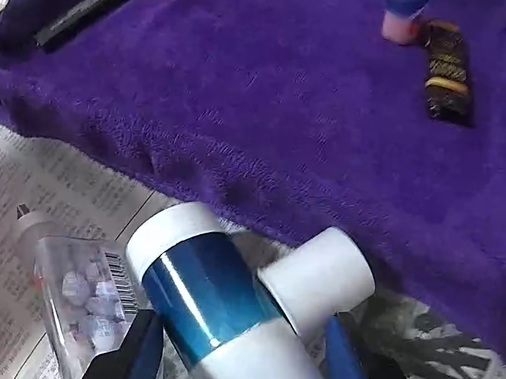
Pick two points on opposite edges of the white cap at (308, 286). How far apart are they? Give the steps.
True size ≈ 3.1 cm
Edge pixels: (279, 307), (360, 251)
Apparent size = √((360 − 279)² + (307 − 251)²) = 98 px
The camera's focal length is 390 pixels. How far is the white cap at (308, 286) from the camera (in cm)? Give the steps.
Depth = focal length × true size / apparent size = 390 × 3.1 / 98 = 12.3 cm
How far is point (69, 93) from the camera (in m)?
0.157
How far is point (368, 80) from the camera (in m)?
0.185
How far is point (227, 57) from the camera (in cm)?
20.1
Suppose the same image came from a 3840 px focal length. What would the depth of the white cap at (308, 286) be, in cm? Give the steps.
Depth = focal length × true size / apparent size = 3840 × 3.1 / 98 = 121.5 cm
